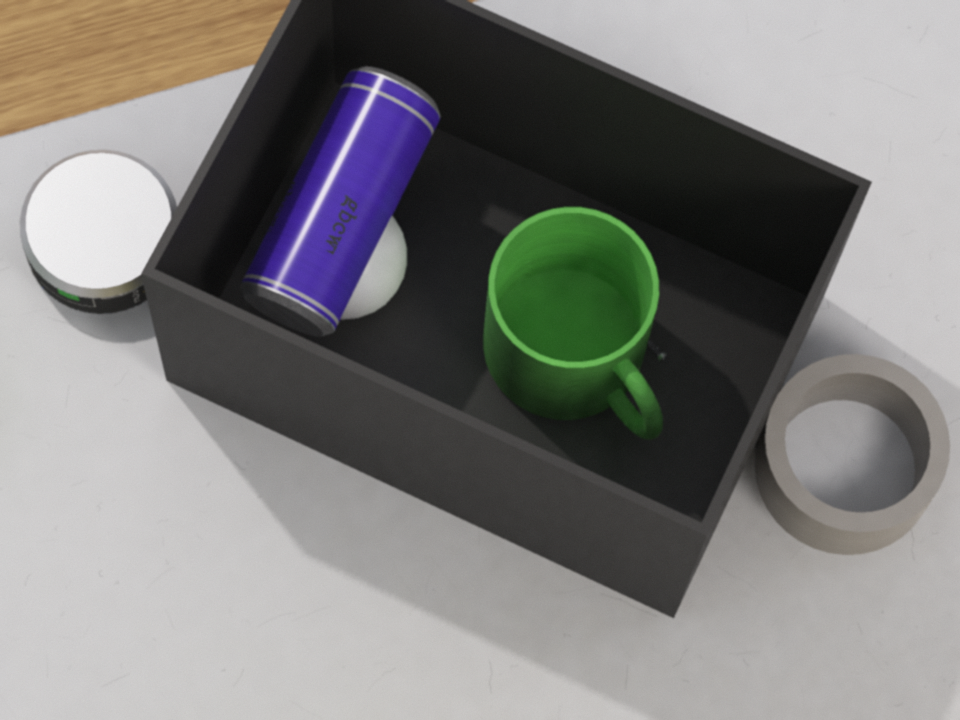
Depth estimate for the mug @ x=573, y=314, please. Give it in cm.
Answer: 159 cm
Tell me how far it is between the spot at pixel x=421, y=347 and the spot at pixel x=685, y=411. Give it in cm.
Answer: 15 cm
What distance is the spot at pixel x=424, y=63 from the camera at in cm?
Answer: 156 cm
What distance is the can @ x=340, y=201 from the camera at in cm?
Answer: 149 cm
